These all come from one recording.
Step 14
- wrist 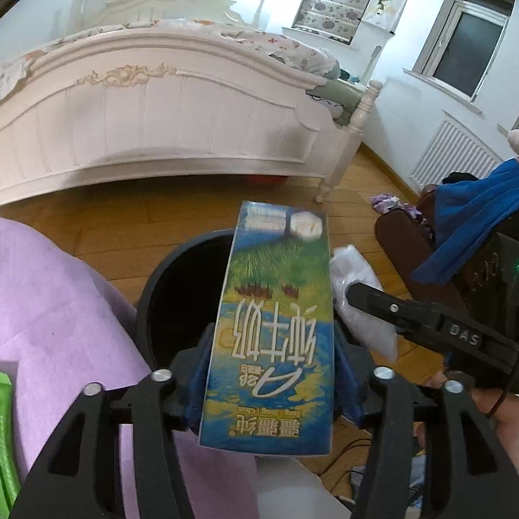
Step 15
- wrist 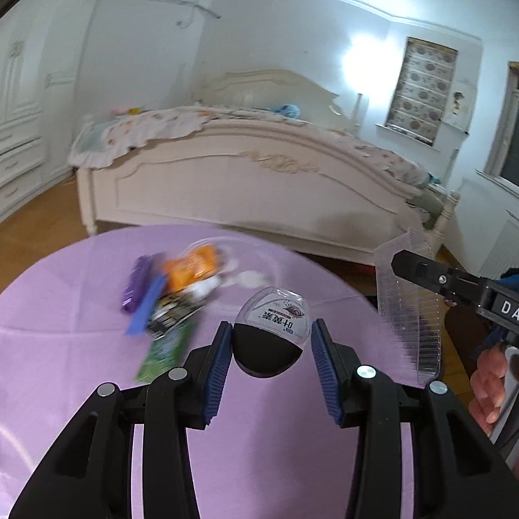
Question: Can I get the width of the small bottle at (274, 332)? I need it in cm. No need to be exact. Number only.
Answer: 4

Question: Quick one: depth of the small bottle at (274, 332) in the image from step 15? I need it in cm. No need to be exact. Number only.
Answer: 12

